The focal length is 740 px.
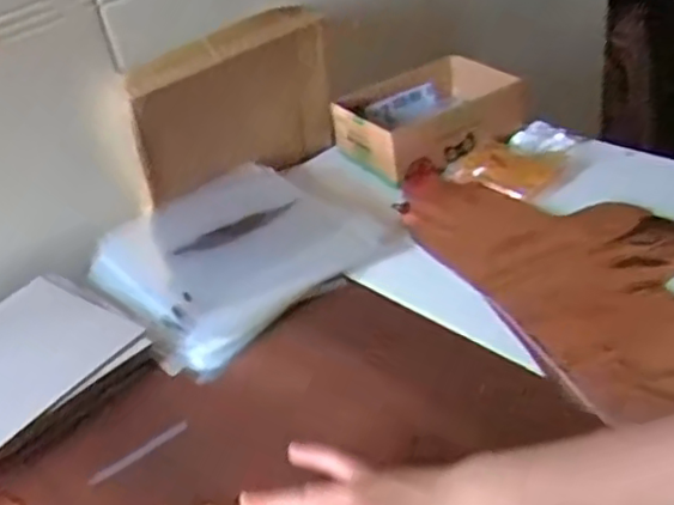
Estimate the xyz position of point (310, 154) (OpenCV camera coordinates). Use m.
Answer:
(-0.034, -0.126, 0.953)

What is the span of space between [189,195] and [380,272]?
236mm

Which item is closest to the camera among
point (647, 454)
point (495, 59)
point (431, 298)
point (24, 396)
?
point (647, 454)

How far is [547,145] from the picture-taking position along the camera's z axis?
882 mm

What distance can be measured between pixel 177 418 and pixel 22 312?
0.670 ft

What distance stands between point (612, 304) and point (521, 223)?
0.160 meters

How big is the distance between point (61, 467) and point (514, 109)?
703 mm

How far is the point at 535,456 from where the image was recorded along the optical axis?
17.48 inches

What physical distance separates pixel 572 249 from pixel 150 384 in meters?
0.401

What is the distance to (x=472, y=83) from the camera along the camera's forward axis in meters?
0.978

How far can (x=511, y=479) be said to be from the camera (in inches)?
17.18

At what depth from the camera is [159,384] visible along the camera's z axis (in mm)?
623

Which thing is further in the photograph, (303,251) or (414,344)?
(303,251)

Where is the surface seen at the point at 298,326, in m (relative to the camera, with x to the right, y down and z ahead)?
(-0.034, 0.064, 0.649)

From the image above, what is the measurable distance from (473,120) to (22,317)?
0.559 m

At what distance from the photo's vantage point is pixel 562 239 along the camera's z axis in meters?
0.706

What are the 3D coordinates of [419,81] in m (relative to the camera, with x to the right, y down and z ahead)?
(0.109, -0.226, 0.982)

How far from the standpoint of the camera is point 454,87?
3.285 ft

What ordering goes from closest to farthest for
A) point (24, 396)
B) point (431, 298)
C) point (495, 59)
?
point (24, 396) < point (431, 298) < point (495, 59)

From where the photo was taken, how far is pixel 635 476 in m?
0.423

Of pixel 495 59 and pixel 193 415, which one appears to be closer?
pixel 193 415

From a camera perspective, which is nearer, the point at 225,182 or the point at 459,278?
the point at 459,278

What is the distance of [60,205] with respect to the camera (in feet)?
2.508
